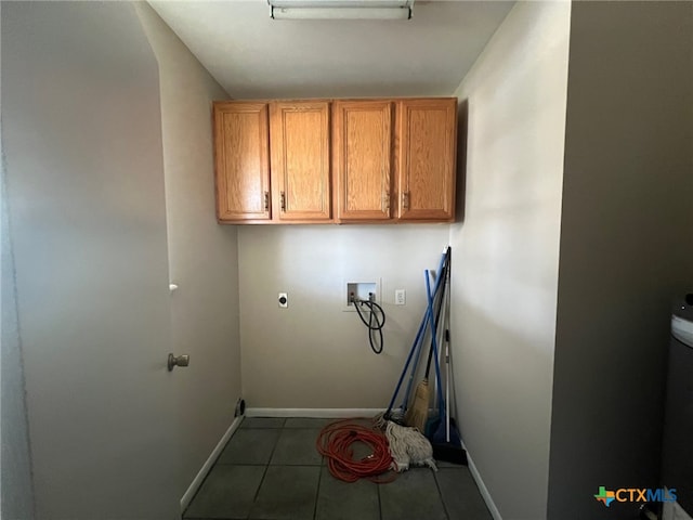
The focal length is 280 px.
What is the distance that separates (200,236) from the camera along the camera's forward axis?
1712mm

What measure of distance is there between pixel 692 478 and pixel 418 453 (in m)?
1.30

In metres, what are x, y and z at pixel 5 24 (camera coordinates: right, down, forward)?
(-0.59, -0.41, 0.49)

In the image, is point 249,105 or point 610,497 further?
point 249,105

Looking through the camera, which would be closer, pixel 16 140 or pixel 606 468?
pixel 16 140

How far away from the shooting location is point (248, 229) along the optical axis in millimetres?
2266

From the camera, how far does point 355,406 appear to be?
2.32 m

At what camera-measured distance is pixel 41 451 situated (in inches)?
21.7

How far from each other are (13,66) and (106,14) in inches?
14.9

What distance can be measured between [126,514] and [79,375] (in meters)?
0.46

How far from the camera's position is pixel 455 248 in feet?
6.84

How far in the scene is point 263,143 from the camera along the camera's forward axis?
191 cm

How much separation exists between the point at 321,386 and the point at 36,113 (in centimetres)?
224

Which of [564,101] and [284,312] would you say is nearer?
[564,101]

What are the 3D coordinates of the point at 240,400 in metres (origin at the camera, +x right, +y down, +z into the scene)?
(-0.85, 1.13, 2.28)

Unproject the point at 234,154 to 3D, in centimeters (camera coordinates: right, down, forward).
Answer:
(-76, -71, 191)

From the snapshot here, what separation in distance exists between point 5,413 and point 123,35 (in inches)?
37.7

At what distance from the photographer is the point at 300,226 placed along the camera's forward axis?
2.25 metres

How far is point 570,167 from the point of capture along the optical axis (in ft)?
3.17

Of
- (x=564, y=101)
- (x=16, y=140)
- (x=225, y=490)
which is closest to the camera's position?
(x=16, y=140)

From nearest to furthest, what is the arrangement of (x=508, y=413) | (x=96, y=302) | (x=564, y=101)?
(x=96, y=302), (x=564, y=101), (x=508, y=413)

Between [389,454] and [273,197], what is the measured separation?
1.87 metres

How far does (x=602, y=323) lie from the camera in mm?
1007
